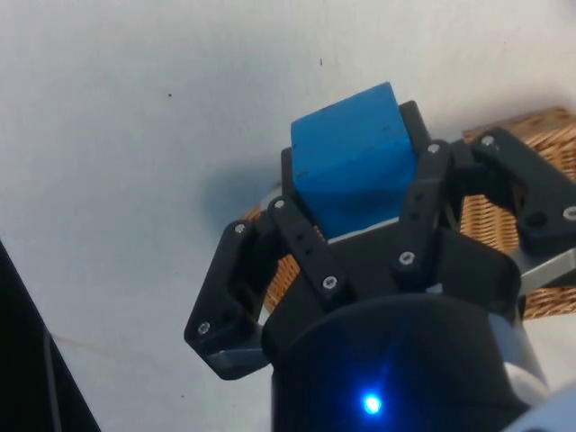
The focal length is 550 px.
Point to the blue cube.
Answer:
[353, 161]

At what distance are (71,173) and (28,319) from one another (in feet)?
0.810

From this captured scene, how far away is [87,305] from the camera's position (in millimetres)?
563

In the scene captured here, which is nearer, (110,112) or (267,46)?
(267,46)

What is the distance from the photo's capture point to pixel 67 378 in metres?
0.657

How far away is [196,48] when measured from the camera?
0.383 meters

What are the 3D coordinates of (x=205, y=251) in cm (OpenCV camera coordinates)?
(-7.9, 2.4, 51.3)

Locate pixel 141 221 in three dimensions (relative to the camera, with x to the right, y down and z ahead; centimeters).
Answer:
(-13.2, -0.3, 48.9)

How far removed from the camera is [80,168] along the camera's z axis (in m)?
0.452

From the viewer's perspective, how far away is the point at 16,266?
52.6 centimetres

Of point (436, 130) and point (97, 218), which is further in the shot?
point (97, 218)

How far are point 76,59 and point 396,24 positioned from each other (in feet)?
0.734

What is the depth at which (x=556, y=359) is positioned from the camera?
1.999 feet

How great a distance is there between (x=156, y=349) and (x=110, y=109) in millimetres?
299

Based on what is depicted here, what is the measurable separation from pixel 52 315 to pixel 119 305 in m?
0.073

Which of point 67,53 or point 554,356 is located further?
point 554,356

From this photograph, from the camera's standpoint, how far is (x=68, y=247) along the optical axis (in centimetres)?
51.0

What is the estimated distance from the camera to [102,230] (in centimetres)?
49.6
